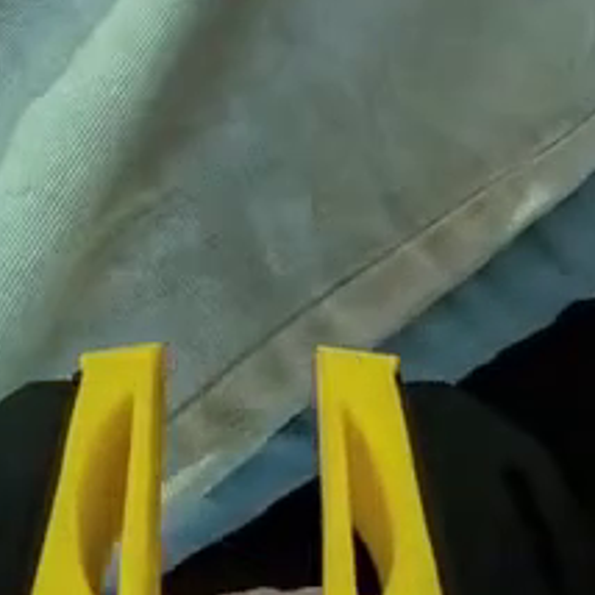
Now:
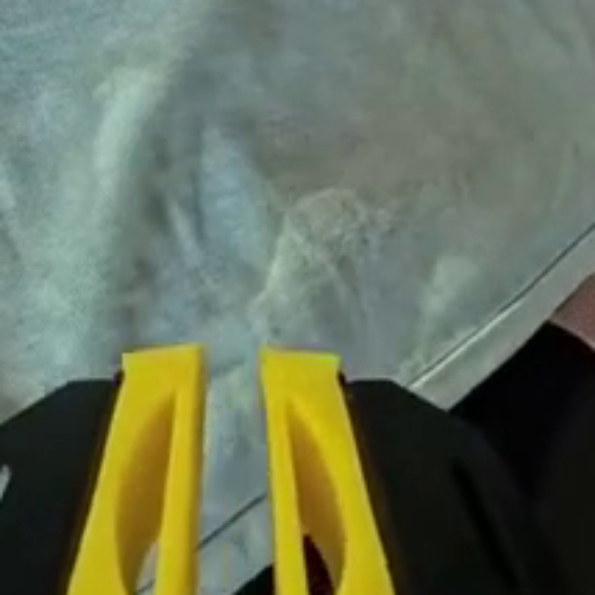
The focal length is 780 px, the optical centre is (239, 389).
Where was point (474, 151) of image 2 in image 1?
[559, 108]
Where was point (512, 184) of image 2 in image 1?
[592, 149]
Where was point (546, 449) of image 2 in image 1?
out of view
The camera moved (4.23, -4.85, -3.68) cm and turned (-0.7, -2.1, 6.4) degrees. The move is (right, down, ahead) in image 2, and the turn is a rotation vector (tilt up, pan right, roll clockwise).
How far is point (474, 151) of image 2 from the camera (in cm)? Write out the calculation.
Match in image 1: (559, 108)
Lens distortion: too large to triangulate
Estimated depth ≈ 45.5 cm
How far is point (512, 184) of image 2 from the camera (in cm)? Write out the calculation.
Match in image 1: (592, 149)
Lens distortion: too large to triangulate
Estimated depth ≈ 47.0 cm
